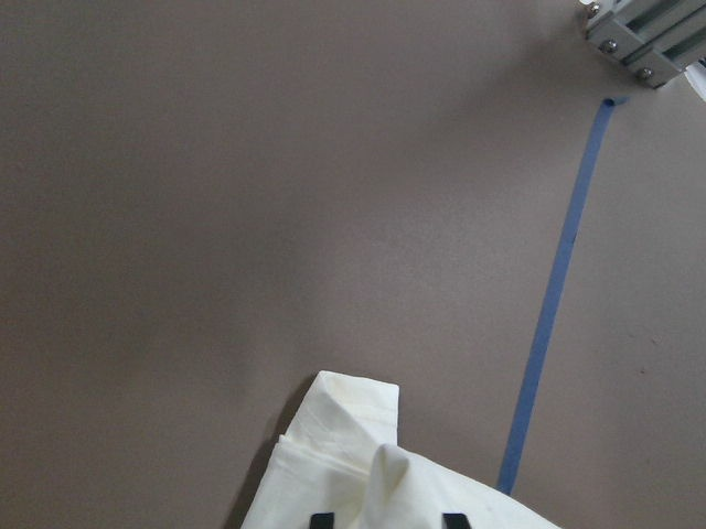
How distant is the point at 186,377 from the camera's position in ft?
0.690

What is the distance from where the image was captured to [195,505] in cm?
20.2

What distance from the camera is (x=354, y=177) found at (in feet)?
0.843

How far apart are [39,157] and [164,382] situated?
105 mm

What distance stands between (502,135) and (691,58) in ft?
0.459

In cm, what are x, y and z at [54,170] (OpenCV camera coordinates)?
(-12.2, -4.0, 20.8)

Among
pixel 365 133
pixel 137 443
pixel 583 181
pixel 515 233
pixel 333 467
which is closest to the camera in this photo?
pixel 137 443

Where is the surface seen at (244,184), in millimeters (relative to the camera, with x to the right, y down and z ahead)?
(-50, -38, 236)

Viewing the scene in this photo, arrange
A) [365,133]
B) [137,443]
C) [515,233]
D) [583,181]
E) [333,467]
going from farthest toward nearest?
1. [583,181]
2. [515,233]
3. [365,133]
4. [333,467]
5. [137,443]

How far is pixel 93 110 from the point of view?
8.59 inches

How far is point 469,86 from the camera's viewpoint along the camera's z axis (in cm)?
29.6

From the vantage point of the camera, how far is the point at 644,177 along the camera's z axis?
335mm

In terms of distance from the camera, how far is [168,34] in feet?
0.778

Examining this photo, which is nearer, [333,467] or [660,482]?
[333,467]

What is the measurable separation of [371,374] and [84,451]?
0.121m

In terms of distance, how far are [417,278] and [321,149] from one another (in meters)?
0.080

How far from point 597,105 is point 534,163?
7.3 centimetres

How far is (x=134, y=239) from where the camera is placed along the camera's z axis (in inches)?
8.41

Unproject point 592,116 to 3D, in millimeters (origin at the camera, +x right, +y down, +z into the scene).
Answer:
(153, -97, 328)

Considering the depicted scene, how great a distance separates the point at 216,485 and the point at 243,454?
15 millimetres

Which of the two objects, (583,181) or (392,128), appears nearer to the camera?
(392,128)

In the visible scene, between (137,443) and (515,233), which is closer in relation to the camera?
(137,443)

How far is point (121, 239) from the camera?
0.696 feet
